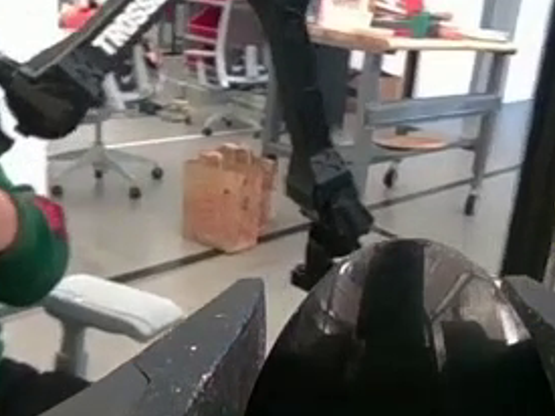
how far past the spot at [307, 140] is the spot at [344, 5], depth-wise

2168 millimeters.

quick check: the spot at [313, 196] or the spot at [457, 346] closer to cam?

The spot at [457, 346].

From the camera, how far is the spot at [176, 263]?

2789 millimeters.

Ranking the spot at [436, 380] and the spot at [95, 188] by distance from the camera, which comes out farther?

The spot at [95, 188].

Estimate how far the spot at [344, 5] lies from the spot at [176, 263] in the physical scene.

1357 millimeters.

